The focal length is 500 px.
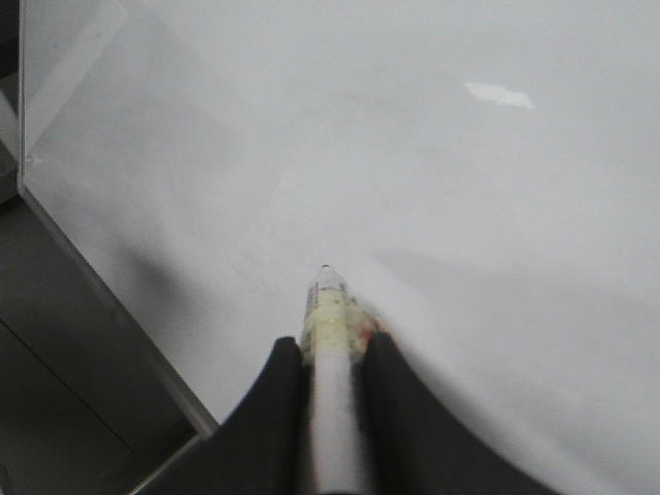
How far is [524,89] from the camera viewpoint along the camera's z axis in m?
0.17

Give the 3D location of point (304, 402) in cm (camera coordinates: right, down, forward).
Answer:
(-0.5, 3.0, 9.3)

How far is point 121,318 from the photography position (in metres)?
0.47

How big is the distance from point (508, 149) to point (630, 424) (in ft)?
0.31

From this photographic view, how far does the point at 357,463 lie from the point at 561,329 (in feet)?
0.38

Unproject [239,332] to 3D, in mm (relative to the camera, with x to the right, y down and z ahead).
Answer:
(-60, 60, 319)

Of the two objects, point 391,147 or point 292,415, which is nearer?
point 292,415

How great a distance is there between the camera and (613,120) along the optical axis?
0.15 m

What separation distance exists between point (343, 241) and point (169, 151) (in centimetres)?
19.2

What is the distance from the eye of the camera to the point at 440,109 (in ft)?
0.64

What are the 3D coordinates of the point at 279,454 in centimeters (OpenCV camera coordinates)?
(-0.7, 3.0, 7.0)

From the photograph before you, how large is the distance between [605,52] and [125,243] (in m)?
0.41

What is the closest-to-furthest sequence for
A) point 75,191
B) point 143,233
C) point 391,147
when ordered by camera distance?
point 391,147 < point 143,233 < point 75,191

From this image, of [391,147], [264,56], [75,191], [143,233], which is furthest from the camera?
[75,191]

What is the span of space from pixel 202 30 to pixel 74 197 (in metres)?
0.32

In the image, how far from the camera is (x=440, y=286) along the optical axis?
201 mm

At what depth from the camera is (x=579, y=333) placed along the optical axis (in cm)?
16.4

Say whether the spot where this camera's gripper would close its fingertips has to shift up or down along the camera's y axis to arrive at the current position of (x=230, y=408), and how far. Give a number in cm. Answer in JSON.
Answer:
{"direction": "down", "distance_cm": 8.3}

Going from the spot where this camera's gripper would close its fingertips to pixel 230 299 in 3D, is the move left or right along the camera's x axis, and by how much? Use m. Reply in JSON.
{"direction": "left", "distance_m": 0.067}

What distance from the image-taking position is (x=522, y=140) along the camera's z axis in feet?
0.57

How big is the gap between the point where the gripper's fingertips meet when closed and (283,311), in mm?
167

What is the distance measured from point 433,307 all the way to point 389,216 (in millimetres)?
43

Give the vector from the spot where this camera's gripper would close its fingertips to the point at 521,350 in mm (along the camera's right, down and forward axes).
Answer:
(65, 8, 61)

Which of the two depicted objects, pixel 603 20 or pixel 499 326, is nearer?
pixel 603 20

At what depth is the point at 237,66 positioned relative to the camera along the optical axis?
11.58 inches

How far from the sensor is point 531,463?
18.0 centimetres

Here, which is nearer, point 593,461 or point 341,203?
point 593,461
